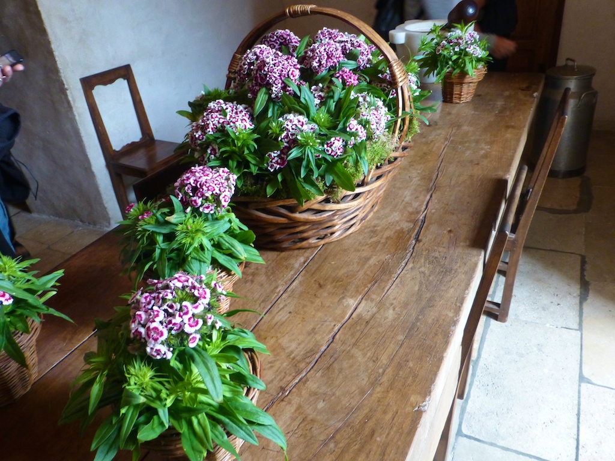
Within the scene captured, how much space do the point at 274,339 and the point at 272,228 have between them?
0.98 feet

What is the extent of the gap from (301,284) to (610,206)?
8.42ft

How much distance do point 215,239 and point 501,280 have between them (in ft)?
6.27

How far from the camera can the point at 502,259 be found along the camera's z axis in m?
2.41

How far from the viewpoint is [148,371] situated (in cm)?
65

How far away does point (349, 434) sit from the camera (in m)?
0.78

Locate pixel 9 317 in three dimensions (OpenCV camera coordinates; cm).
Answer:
(-50, 15, 80)

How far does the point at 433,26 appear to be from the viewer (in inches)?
82.6

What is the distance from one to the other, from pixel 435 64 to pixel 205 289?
1687 mm

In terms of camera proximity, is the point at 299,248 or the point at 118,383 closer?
the point at 118,383

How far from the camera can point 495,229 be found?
4.48 feet

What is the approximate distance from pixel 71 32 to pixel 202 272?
2.13 meters

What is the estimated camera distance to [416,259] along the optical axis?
1.17 metres

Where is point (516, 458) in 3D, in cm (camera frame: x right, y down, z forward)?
(70, 77, 161)

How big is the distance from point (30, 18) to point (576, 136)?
10.4ft

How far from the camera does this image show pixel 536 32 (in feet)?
11.8

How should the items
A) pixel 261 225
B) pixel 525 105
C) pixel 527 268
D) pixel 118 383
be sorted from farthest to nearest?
1. pixel 527 268
2. pixel 525 105
3. pixel 261 225
4. pixel 118 383

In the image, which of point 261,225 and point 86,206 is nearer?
point 261,225

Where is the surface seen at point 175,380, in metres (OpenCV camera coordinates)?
(-0.18, 0.21, 0.66)

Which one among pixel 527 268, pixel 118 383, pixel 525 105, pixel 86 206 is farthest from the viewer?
pixel 86 206

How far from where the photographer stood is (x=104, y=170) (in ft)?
9.09

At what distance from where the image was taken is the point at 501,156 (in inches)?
64.1

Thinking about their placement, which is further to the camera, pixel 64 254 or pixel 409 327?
pixel 64 254
